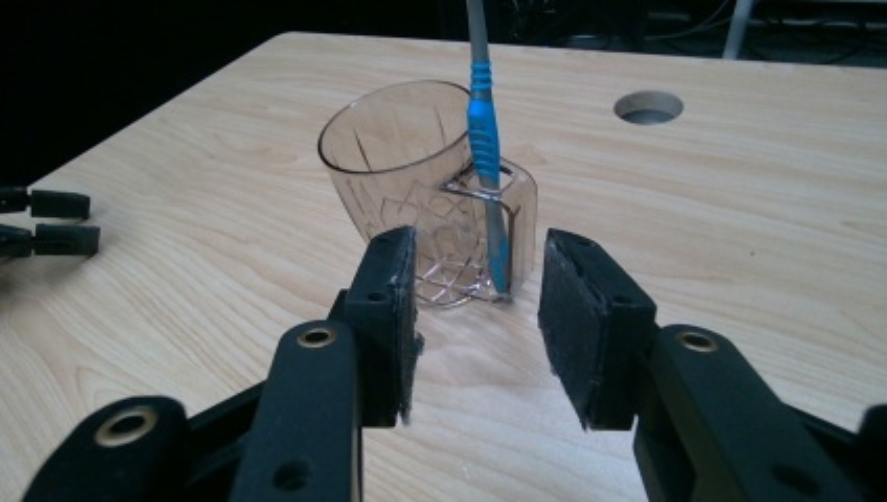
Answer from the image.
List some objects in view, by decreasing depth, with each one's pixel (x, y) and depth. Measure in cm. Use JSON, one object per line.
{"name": "clear brown plastic cup", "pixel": [398, 155], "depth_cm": 26.7}
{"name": "blue toothbrush", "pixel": [482, 126], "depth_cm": 17.9}

